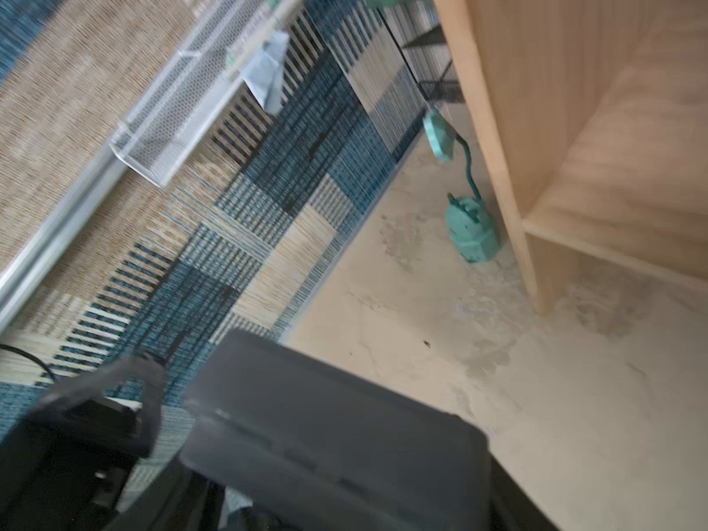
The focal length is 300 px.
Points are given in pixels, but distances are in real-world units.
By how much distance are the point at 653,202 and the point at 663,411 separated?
0.231 m

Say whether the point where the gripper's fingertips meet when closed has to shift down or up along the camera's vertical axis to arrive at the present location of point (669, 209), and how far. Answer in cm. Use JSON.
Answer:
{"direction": "up", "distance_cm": 8.1}

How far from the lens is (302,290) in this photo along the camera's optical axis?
67.3 centimetres

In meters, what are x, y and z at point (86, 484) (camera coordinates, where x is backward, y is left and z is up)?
(-0.140, 0.134, -0.102)

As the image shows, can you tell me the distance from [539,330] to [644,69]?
262mm

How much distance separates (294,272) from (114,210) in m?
0.330

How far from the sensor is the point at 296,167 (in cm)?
55.3

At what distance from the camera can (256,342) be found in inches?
2.82

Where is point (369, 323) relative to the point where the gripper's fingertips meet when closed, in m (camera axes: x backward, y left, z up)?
(-0.431, -0.031, -0.044)

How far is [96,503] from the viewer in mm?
140

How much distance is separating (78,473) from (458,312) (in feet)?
1.395

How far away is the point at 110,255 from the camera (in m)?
0.415

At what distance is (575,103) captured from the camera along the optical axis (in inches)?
8.39

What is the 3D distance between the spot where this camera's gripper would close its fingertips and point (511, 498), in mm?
49

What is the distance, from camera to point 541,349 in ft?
1.242

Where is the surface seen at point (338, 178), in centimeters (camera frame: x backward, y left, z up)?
(-62.2, 3.4, 16.9)

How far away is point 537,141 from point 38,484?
1.043 feet

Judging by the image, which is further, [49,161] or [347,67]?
[347,67]

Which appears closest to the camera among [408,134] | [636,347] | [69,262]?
[636,347]

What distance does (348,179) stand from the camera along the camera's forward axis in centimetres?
63.8

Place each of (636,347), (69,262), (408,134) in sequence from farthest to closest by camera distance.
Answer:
(408,134) > (69,262) > (636,347)

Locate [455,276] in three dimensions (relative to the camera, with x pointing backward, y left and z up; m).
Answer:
(-0.478, -0.156, -0.016)

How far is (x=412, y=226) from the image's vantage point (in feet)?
1.848

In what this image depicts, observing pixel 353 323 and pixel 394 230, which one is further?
pixel 394 230

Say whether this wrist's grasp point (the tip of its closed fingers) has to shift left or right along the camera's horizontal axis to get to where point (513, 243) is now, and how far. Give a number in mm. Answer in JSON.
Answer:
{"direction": "right", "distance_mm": 143}

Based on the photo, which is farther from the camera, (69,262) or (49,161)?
(69,262)

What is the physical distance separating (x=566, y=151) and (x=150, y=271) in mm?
543
